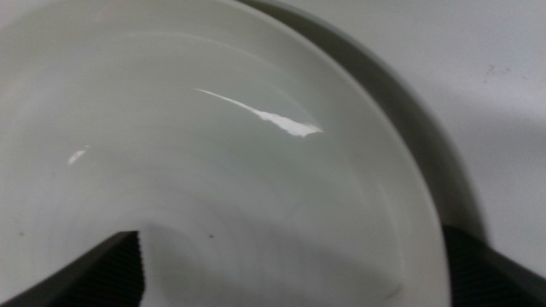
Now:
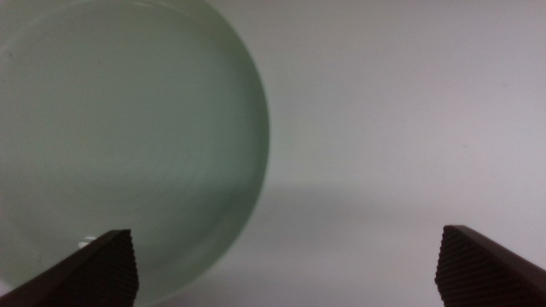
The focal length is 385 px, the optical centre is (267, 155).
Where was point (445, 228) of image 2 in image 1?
on the gripper
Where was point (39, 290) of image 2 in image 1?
on the gripper
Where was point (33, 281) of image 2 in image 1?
on the gripper
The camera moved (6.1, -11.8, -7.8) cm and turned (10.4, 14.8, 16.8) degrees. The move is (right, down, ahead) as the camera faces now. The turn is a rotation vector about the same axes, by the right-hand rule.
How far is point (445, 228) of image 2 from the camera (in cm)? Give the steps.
Match in image 1: it moves with the camera, so can't triangulate
Depth by eye ≈ 11.5 cm
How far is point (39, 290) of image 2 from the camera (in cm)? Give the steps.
Match in image 1: it moves with the camera, so can't triangulate
Depth by eye ≈ 8.3 cm
